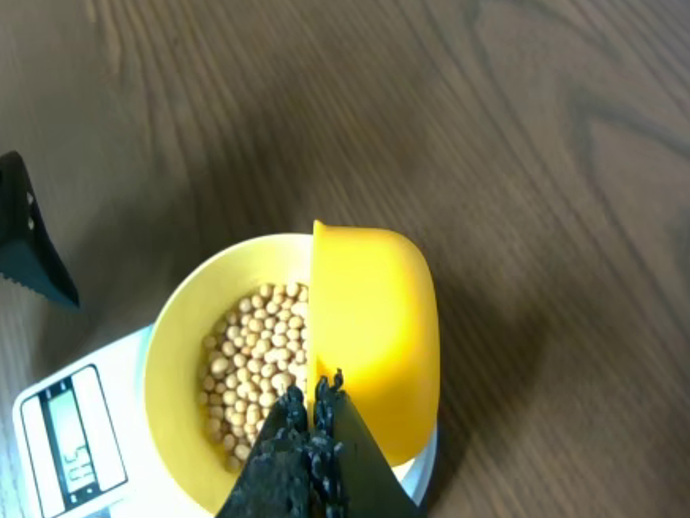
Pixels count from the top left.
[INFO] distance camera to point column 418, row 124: 0.333 m.
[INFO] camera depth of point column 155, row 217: 0.329 m.
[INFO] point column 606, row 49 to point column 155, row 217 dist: 0.307 m.
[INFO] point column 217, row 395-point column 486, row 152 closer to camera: Point column 217, row 395.
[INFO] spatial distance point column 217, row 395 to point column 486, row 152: 0.212 m.
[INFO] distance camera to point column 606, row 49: 0.337 m.
